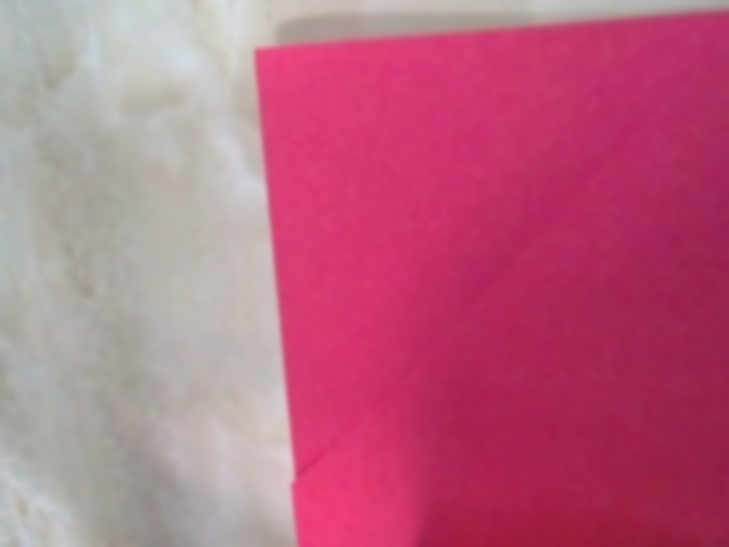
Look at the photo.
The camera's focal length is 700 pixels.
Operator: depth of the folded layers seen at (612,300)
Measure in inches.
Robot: 2.4 inches
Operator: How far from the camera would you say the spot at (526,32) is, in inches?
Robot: 2.5 inches
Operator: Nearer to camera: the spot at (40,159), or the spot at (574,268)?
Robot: the spot at (574,268)
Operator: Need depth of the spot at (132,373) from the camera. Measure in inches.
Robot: 5.9 inches
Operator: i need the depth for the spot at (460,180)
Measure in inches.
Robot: 2.8 inches
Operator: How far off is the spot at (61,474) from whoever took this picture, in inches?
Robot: 8.2 inches
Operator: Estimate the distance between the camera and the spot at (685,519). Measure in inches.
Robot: 2.3 inches
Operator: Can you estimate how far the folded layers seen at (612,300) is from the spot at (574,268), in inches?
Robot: 0.2 inches
